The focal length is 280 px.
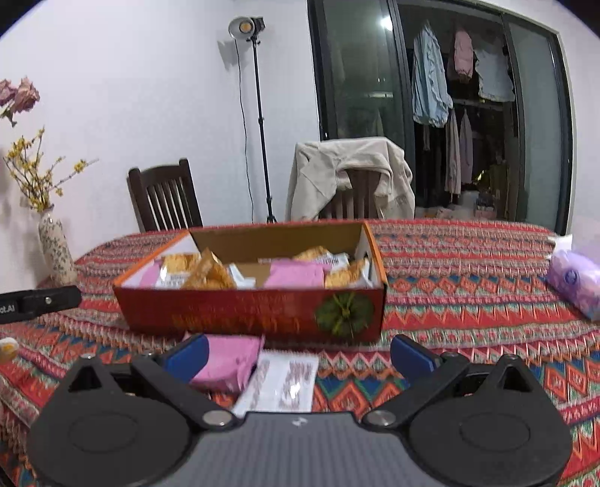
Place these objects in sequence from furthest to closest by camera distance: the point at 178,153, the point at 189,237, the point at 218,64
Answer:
the point at 218,64
the point at 178,153
the point at 189,237

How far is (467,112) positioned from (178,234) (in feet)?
10.993

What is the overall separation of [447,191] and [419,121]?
3.413ft

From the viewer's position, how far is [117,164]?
78.7cm

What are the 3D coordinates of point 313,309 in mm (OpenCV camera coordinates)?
(12, 38, 268)

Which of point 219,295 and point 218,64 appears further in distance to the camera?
point 218,64

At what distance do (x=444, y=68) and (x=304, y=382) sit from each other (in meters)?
3.003

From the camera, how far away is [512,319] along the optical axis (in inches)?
10.75

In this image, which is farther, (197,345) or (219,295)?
(219,295)

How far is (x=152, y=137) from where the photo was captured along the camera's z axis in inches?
37.46

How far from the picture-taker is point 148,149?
0.936 meters

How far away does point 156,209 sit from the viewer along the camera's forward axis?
0.988 metres

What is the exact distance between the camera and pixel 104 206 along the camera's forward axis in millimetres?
751

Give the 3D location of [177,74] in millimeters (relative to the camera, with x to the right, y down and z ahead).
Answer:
(-615, -980, 1033)

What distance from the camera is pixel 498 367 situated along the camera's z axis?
0.223ft

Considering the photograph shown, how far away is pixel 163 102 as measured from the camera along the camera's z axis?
976 millimetres

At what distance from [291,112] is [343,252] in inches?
63.91

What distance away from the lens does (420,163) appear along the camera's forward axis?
2853mm

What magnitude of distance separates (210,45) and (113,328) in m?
1.798

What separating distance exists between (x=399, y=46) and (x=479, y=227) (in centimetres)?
177.0

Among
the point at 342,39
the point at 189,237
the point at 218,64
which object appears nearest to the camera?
the point at 189,237

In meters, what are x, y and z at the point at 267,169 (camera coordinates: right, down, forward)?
(-0.227, -0.694, 1.827)

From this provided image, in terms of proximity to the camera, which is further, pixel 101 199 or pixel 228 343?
pixel 101 199
